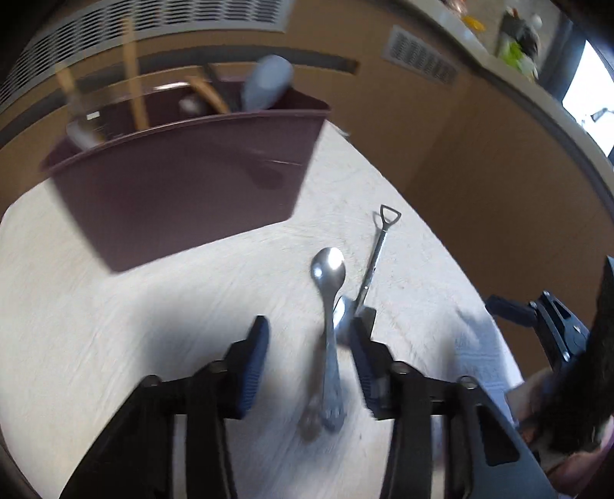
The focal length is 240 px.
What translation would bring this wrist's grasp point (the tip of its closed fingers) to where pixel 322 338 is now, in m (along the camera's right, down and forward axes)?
(0.011, 0.020, 0.027)

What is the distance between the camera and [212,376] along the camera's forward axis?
72mm

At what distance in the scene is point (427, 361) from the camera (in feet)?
0.537

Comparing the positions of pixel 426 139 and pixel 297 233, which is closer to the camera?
pixel 297 233

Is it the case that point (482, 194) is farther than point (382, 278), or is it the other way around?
point (482, 194)

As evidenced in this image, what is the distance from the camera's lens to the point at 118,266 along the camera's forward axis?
13.7cm

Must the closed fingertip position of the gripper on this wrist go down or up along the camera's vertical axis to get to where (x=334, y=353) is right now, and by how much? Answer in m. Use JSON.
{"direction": "down", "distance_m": 0.028}

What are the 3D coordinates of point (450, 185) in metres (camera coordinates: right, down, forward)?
(0.446, -0.232, 0.614)

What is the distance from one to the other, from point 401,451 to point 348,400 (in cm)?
10.5

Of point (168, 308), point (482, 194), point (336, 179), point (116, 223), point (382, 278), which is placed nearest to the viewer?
point (116, 223)

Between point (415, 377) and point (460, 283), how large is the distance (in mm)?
203

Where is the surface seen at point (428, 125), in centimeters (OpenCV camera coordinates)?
(33.3, -36.8, 51.2)

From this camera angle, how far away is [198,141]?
103mm

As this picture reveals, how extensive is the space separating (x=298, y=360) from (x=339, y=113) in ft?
1.368

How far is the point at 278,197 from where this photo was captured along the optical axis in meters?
0.179

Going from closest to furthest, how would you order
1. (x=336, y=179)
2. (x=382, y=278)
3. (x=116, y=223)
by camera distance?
(x=116, y=223), (x=382, y=278), (x=336, y=179)

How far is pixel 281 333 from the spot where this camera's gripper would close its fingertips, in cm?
3.2

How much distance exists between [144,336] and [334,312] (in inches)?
5.41

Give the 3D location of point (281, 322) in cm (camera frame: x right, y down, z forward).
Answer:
(-1.8, 4.3, 15.7)

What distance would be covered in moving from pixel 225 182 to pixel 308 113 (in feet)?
0.222

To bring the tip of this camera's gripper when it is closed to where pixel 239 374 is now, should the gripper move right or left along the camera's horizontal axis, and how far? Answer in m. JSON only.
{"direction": "left", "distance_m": 0.024}

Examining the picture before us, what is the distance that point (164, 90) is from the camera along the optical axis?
0.115 meters

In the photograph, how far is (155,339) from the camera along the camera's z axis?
0.127m

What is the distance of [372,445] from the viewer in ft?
0.392

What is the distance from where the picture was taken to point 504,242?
51.3 centimetres

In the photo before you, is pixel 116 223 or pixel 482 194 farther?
pixel 482 194

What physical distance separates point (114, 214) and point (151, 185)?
0.031 metres
